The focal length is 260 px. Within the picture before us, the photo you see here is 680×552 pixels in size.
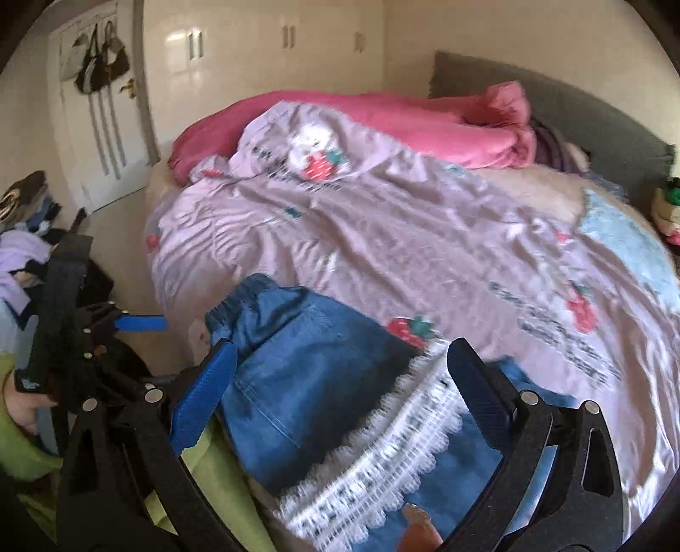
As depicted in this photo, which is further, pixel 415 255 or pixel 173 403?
pixel 415 255

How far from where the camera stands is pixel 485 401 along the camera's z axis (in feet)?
0.236

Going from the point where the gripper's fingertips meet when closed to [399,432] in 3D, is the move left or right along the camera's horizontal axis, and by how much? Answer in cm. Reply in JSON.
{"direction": "right", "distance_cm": 4.3}

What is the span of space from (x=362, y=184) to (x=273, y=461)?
0.487m

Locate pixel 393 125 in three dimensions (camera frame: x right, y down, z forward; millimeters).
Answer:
(153, -409, 646)

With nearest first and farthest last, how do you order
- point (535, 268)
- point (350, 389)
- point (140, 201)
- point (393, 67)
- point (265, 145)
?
point (350, 389) < point (535, 268) < point (265, 145) < point (140, 201) < point (393, 67)

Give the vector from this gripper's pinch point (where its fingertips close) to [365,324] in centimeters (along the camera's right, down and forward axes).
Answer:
(2.4, 1.5, 11.8)

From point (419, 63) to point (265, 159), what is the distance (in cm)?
233.6

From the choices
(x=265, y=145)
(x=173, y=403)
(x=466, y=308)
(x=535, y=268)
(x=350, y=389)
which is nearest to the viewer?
(x=173, y=403)

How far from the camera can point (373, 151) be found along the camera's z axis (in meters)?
0.543

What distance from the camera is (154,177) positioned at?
2.258 feet

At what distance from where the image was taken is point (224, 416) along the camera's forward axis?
179mm

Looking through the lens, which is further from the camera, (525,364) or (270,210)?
(270,210)

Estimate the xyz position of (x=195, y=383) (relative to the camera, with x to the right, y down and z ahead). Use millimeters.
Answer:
(-49, 39, 74)

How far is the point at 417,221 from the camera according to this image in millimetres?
409

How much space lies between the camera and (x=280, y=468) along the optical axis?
163mm

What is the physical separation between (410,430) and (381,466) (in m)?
0.035

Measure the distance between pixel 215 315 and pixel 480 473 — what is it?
0.277m

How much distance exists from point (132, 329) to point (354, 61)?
9.275ft

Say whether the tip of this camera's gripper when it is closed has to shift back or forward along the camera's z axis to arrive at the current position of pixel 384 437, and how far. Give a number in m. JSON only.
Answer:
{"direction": "forward", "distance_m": 0.033}

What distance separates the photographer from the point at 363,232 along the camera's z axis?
0.390 m

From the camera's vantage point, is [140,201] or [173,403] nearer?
[173,403]

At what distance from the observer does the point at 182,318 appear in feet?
0.987

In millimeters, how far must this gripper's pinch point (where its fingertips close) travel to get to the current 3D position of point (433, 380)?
106

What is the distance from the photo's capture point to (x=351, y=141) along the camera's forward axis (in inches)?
21.39

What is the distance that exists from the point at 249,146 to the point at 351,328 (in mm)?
474

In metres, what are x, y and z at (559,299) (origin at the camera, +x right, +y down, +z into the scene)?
(0.321, 0.043, 0.281)
